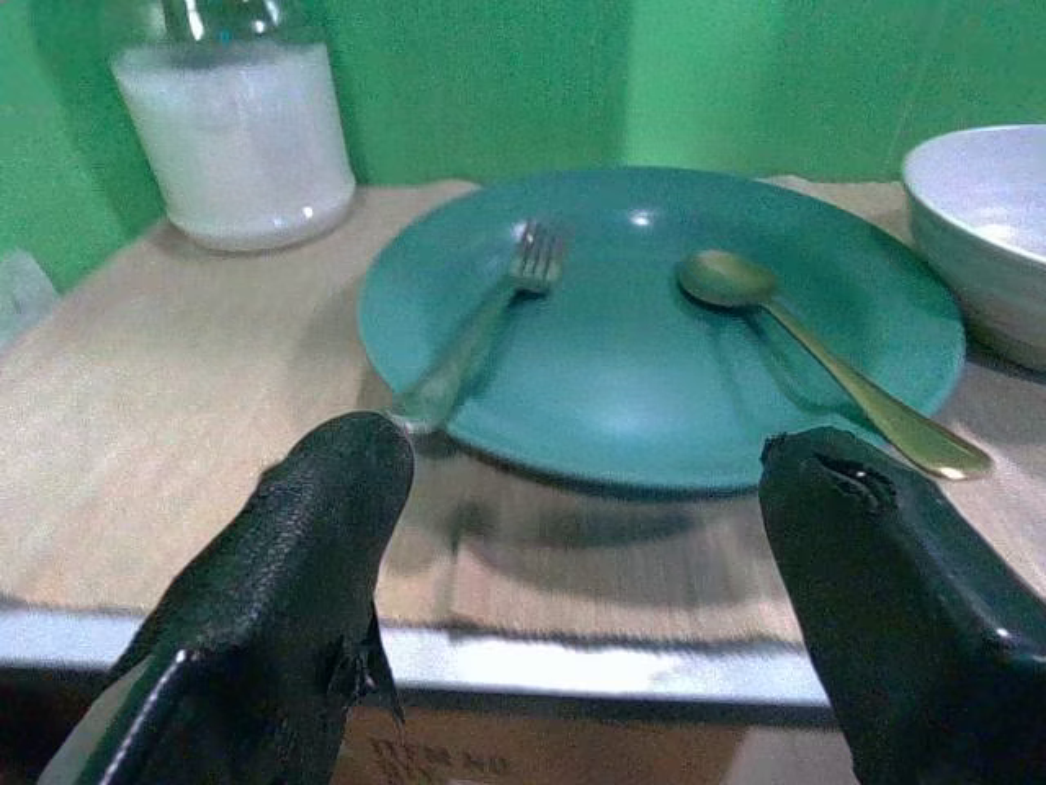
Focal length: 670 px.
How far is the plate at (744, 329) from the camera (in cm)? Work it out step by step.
Real size ≈ 22.4 cm
Edges: (360, 329), (961, 329)
Size in the image = 961 - 360 = 601 px
Depth = focal length × real size / size in the image = 670 × 22.4 / 601 = 25.0 cm
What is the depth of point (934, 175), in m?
0.30
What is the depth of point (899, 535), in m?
0.07
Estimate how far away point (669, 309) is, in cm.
30.9
